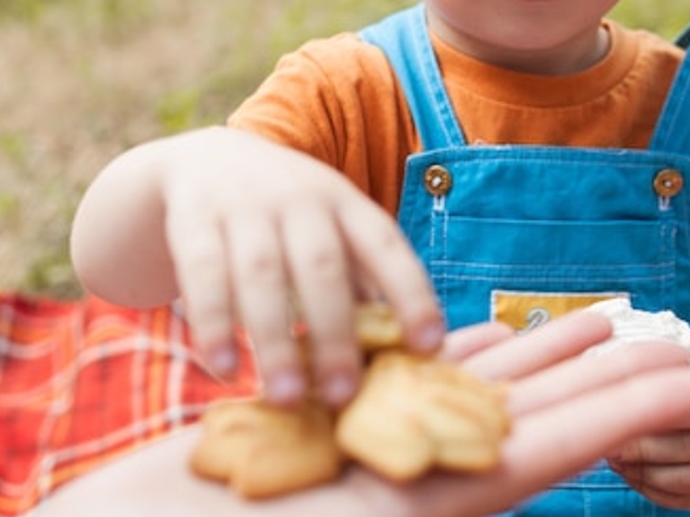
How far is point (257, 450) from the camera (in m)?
0.248
